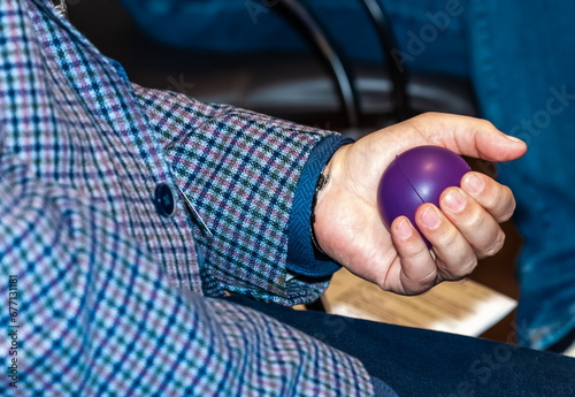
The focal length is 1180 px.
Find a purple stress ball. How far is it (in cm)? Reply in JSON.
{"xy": [418, 181], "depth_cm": 80.1}
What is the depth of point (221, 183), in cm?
80.3
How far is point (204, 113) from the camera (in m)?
0.813
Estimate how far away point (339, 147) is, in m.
0.844
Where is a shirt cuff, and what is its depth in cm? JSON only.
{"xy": [304, 213], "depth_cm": 80.8}
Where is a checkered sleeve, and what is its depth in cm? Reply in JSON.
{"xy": [238, 190], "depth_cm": 80.3}
